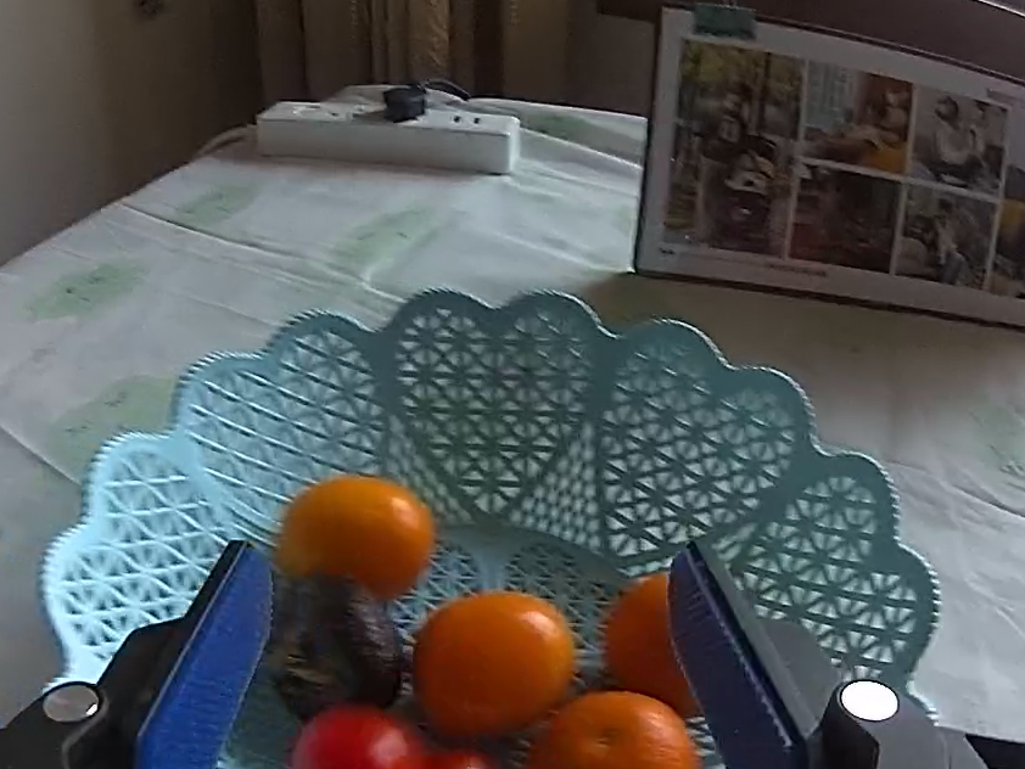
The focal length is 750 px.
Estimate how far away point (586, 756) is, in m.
0.146
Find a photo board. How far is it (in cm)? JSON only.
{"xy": [868, 190], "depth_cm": 35.3}
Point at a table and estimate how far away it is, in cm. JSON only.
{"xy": [1019, 443], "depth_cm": 27.8}
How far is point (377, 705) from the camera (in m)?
0.165
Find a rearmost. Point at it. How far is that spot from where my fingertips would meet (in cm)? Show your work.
Where the fingertips would meet: pixel (462, 561), depth ≈ 13.1 cm
Rearmost: pixel (358, 534), depth ≈ 19.8 cm
Ahead = object depth - fingertip depth = 19.8 - 13.1 = 6.7 cm
Right of the fingertips ≈ -2.8 cm
Down from the fingertips ≈ 1.1 cm
Distance = √(ahead² + right² + down²) = √(6.7² + (-2.8)² + 1.1²) = 7.3 cm
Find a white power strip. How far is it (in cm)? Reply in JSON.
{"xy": [386, 139], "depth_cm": 49.7}
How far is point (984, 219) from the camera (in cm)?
34.5
